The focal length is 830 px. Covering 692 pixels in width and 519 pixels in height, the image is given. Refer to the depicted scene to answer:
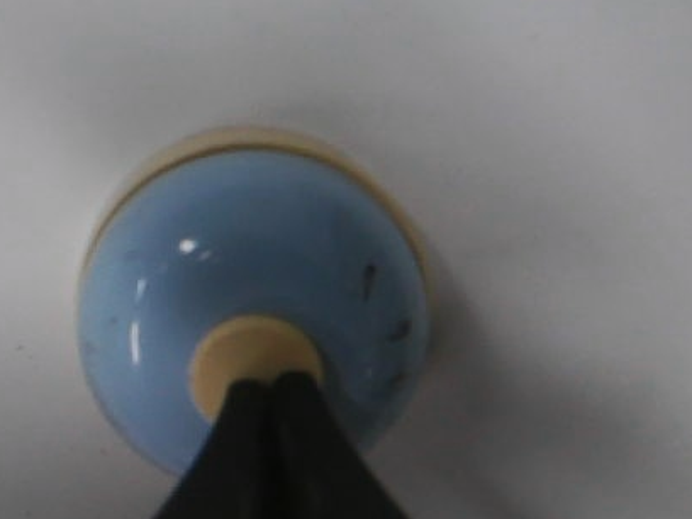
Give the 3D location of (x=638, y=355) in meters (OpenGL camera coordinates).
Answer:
(0.059, -0.019, -0.177)

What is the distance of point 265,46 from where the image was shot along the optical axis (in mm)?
148

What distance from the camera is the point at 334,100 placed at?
0.153 meters

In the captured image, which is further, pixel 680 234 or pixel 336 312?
pixel 680 234

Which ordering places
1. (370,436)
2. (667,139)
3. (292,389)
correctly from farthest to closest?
(667,139) > (370,436) > (292,389)

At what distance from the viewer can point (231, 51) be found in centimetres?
14.7

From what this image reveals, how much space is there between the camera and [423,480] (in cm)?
17.6

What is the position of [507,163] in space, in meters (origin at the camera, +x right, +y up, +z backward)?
(0.031, 0.018, -0.162)

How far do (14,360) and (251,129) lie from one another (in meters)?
0.062

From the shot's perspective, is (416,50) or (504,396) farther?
(504,396)

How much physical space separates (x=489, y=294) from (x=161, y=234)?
7.1cm

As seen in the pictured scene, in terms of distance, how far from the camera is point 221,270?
12.4 centimetres

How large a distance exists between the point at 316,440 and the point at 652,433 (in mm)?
110

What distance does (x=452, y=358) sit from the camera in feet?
0.558

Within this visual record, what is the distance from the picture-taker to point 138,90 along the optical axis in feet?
0.479

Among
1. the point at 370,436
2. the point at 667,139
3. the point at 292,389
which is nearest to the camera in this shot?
the point at 292,389

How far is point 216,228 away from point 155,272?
1.1 cm

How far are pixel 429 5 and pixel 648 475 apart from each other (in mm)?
108

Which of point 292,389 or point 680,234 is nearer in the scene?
point 292,389

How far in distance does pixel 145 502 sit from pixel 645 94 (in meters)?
0.125

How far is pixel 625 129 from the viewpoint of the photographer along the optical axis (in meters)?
0.164

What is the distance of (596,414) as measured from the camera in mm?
179

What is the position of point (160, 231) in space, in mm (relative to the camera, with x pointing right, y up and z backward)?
(-29, 4, -126)
